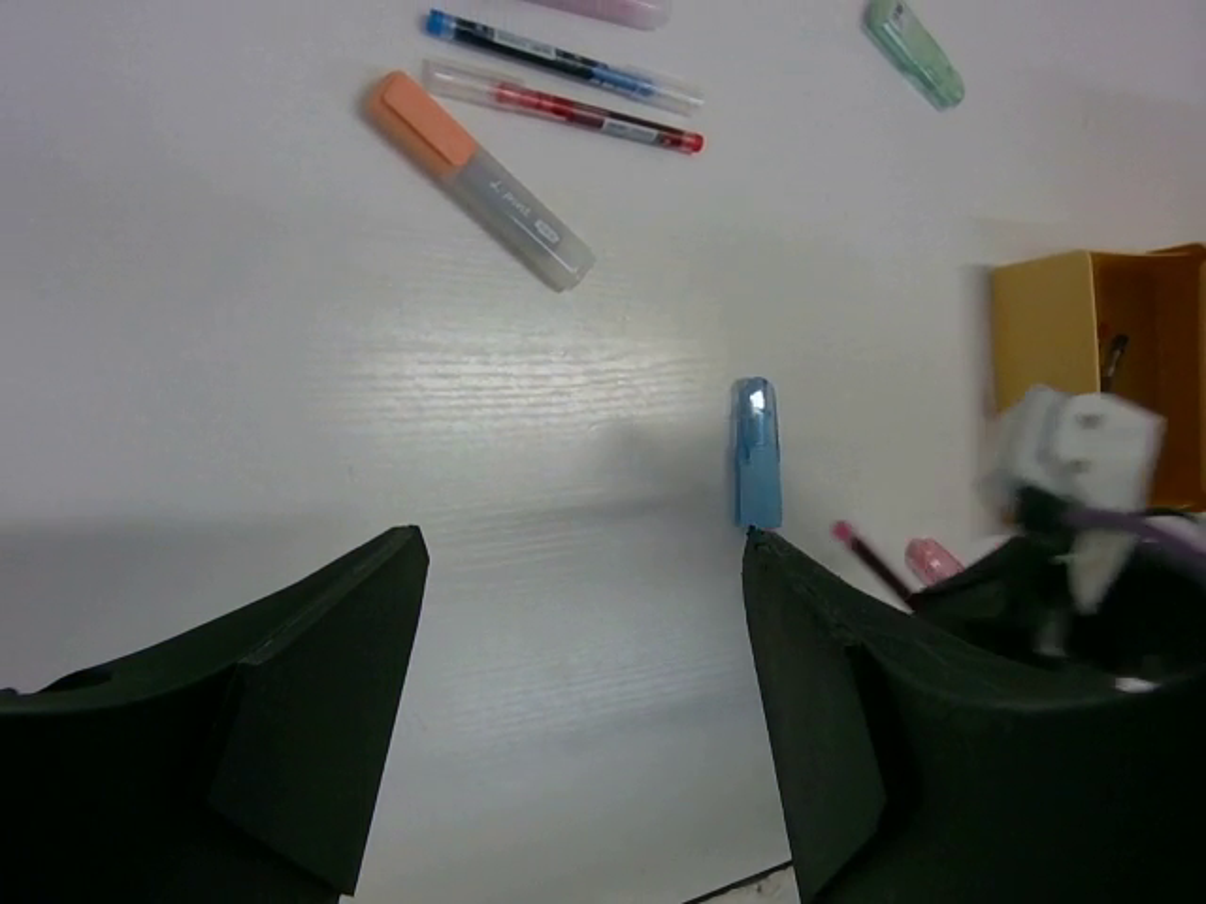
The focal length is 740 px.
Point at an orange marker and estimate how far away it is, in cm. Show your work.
Position in the image: (400, 108)
Endpoints: (377, 86), (580, 279)
Apparent span = √((580 − 377)² + (279 − 86)²) = 280 px
Physical span ≈ 11.7 cm
Distance from the camera = focal length × physical span / apparent span = 740 × 11.7 / 280 = 30.9 cm
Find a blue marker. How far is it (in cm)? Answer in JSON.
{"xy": [651, 89], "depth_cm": 36.7}
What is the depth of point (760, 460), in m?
0.401
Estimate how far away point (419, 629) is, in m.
0.329
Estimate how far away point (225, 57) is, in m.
0.285
